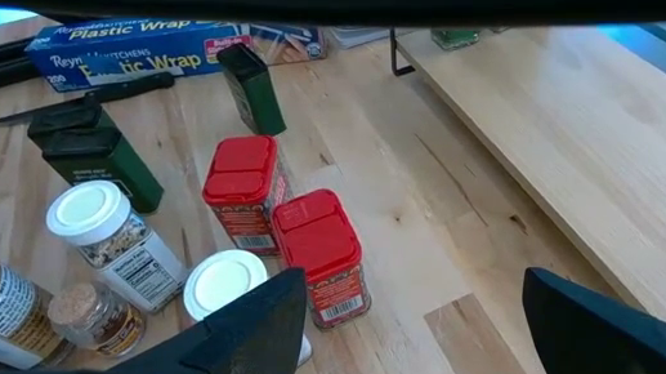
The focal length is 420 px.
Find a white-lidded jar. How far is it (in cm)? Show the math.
Position in the image: (231, 274)
Edges: (184, 301), (256, 257)
Size in the image = √((256 − 184)² + (301 − 257)²) = 84 px
True size ≈ 4.2 cm
Distance from the camera = focal length × true size / size in the image = 420 × 4.2 / 84 = 21.0 cm
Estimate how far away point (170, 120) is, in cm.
47.5
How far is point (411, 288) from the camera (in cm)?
32.8
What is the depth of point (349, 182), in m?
0.40
